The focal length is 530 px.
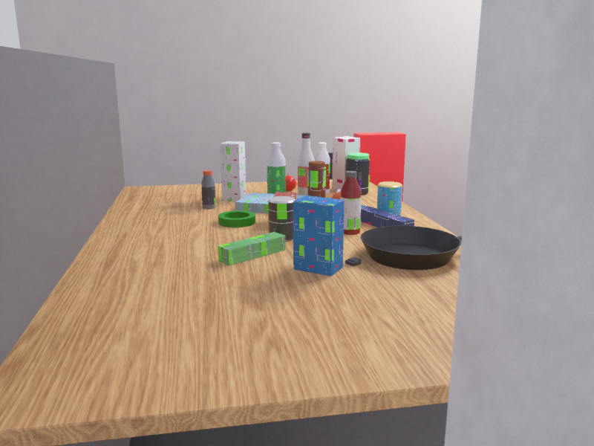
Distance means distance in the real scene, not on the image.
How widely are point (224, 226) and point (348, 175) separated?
0.396 m

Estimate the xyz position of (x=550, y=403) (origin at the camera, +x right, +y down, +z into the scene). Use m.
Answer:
(0.096, 0.068, 0.201)

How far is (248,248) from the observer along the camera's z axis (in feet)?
4.170

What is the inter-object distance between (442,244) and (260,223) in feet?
1.787

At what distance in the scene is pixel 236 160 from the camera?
184.0 centimetres

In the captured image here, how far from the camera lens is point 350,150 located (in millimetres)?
2003

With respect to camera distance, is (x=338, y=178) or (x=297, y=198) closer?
(x=297, y=198)

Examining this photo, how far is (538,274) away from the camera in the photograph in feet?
0.671

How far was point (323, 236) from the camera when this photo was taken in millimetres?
1160

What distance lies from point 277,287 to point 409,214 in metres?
0.729

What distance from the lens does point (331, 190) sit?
2060 millimetres

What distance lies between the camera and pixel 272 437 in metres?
1.999

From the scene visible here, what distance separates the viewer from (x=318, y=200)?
118.0 cm

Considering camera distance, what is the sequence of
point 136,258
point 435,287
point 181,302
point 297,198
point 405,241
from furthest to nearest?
point 297,198
point 405,241
point 136,258
point 435,287
point 181,302

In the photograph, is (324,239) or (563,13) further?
(324,239)

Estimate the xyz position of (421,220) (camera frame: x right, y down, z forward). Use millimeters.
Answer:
(381, -8, 1633)

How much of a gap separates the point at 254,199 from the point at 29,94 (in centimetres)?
85.8
